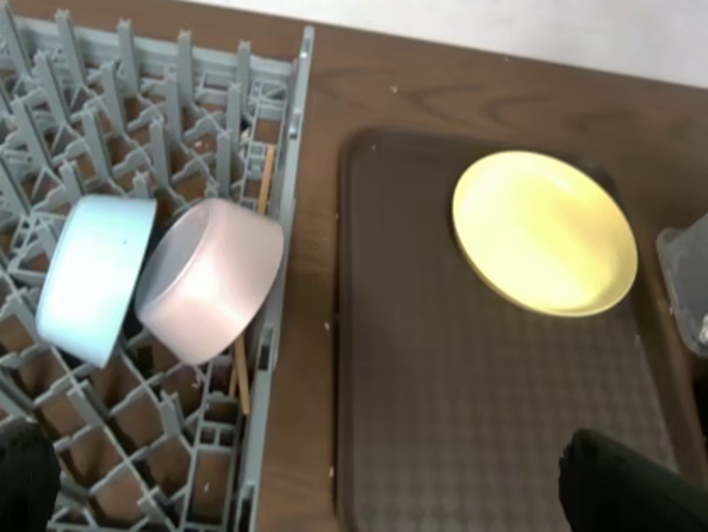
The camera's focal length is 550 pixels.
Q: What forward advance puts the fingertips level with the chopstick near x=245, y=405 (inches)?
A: approx. 7.4 inches
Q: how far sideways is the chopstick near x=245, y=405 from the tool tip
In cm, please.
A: left by 3.7 centimetres
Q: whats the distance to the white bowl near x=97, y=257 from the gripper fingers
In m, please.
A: approx. 0.259 metres
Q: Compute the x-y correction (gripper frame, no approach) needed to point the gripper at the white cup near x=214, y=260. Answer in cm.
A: left by 5.7 centimetres and down by 7.6 centimetres
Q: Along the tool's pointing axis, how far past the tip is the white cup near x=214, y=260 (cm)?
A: approx. 23.2 centimetres
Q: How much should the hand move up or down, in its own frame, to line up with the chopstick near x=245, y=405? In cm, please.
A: down by 15.0 centimetres
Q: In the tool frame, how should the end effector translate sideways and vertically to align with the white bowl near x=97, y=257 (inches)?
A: left by 4.8 inches and down by 2.6 inches
